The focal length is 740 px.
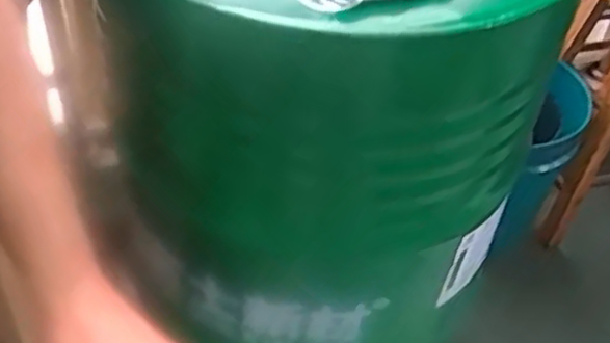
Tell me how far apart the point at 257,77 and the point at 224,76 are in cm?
3.5

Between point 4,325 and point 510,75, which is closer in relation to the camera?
point 510,75

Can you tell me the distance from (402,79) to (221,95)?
0.19 meters

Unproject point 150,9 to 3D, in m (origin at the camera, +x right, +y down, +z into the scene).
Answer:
(-0.160, -0.168, 0.758)

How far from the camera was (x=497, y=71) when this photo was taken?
0.70m

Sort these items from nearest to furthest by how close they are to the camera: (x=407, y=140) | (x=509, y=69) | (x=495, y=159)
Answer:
1. (x=509, y=69)
2. (x=407, y=140)
3. (x=495, y=159)

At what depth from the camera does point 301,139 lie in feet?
2.54

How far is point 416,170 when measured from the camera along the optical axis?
2.592ft

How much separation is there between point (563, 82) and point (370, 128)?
2.117 feet

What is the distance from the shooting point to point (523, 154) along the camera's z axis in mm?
1020

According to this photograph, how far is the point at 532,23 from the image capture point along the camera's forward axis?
0.66 metres

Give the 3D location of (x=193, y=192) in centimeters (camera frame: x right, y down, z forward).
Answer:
(-12.5, 2.3, 83.4)

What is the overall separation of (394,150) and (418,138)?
2.7cm

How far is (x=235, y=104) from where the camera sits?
77.0 cm

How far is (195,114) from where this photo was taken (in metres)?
0.78

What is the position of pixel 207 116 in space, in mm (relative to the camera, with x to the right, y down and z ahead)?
(-103, -58, 781)

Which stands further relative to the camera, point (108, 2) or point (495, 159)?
point (495, 159)

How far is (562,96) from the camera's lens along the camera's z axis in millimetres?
1291

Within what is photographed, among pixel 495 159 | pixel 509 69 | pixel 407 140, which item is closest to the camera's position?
pixel 509 69

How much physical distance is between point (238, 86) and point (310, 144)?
9.7 cm

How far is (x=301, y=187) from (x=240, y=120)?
98 mm

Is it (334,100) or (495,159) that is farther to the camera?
(495,159)

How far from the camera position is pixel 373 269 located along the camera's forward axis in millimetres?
847
